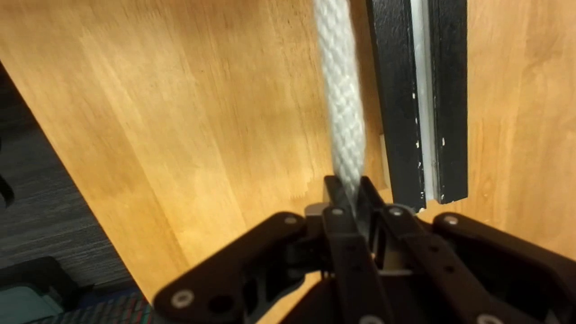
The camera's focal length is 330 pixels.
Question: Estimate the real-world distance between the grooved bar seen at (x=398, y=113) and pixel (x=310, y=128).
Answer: Approx. 90 mm

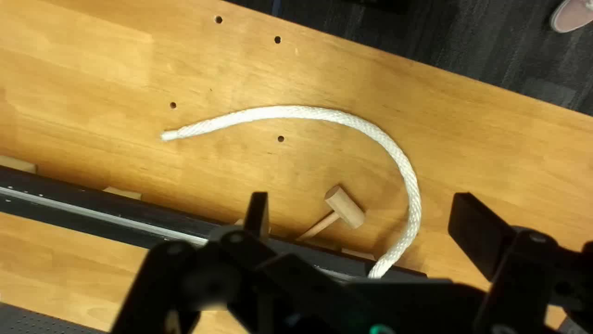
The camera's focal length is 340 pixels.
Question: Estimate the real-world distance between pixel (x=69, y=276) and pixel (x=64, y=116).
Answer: Approx. 286 mm

